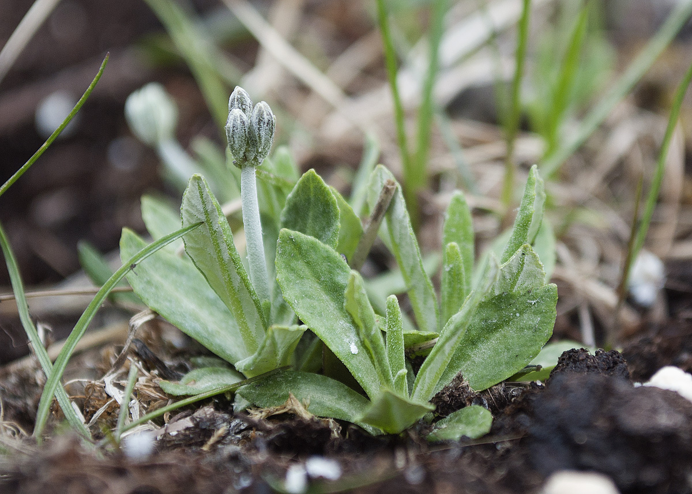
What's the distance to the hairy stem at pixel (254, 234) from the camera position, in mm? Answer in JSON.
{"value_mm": 139}
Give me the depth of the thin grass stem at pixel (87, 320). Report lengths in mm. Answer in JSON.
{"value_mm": 135}
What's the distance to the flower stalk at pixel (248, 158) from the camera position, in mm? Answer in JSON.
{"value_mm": 133}
